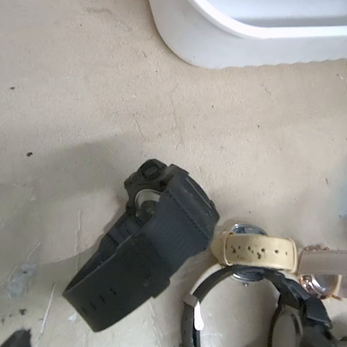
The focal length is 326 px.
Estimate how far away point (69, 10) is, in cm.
21.2
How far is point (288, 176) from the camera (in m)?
0.238
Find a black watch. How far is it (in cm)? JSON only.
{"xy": [145, 248], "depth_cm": 12.6}
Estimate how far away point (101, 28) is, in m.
0.216
